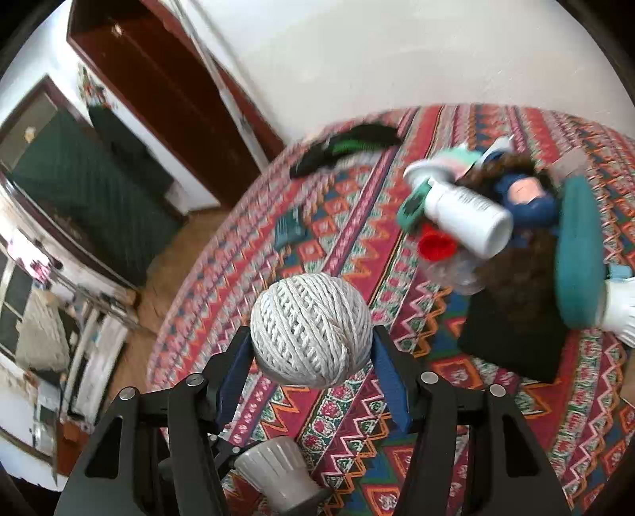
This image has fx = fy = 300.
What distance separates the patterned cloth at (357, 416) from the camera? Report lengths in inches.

8.3 inches.

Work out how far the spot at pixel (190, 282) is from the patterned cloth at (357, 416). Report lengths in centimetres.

40.3 centimetres.

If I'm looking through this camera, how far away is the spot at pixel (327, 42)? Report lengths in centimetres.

43.6 centimetres.

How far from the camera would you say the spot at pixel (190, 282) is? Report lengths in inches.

19.1 inches.

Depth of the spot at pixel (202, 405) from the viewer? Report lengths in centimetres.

6.3 centimetres.

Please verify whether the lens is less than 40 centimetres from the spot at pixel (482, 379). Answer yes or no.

Yes.

